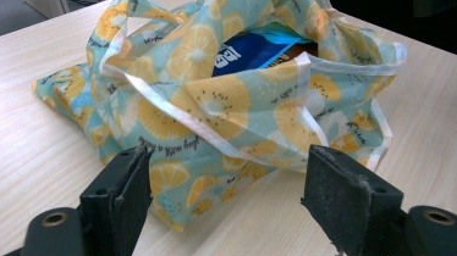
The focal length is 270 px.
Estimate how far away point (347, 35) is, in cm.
27.2
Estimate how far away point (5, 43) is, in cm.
35.5
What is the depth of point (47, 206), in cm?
21.6
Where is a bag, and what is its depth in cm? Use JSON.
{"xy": [230, 127], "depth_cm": 15.4}
